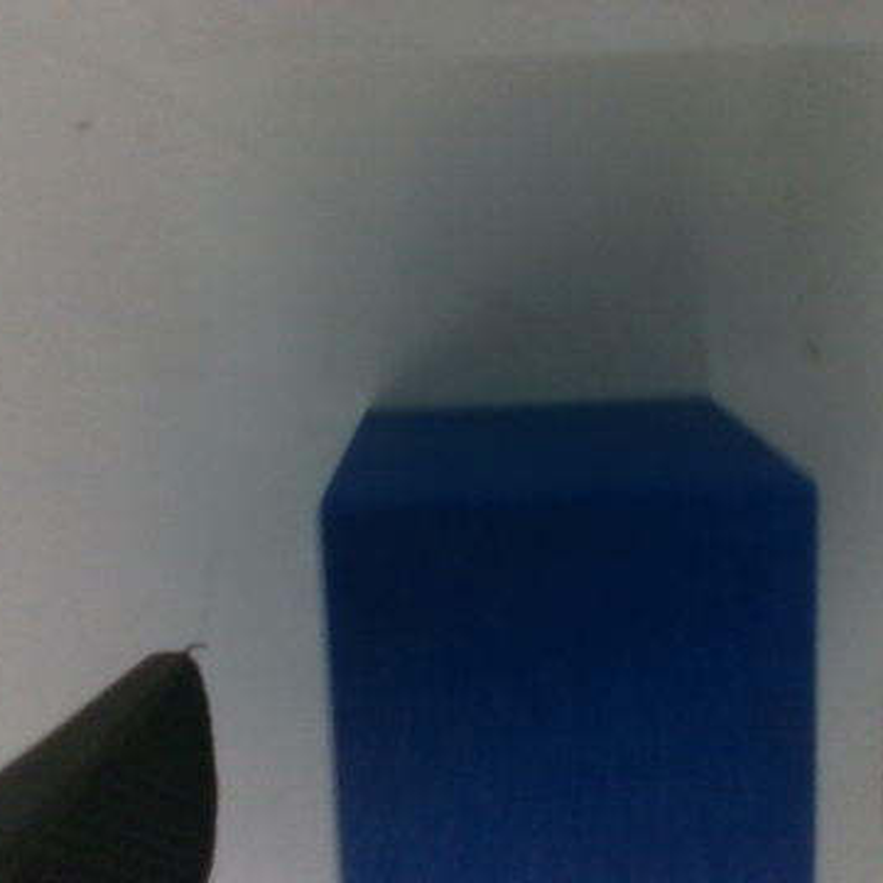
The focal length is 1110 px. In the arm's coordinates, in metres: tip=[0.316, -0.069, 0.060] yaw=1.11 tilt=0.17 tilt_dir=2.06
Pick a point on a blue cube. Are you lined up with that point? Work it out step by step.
Blue cube: pixel (570, 641)
Spot straight below the gripper: (548, 731)
Offset right in the picture ≈ 0.002 m
Offset up in the picture ≈ 0.011 m
Picture right, in the arm's axes = (cos(yaw), sin(yaw)) = (cos(1.11), sin(1.11)) = (0.445, 0.896)
Picture up, in the arm's axes = (-sin(yaw), cos(yaw)) = (-0.896, 0.445)
Move = offset right × picture right + offset up × picture up = 0.002 × (0.445, 0.896) + 0.011 × (-0.896, 0.445) = (-0.009, 0.007) m
New position = tip + move = (0.316, -0.069) + (-0.009, 0.007) = (0.307, -0.062) m
Length of the move = √((-0.009)² + 0.007²) = 0.011 m
Lined up (within 0.02 m)? 0.011 < 0.02, so yes
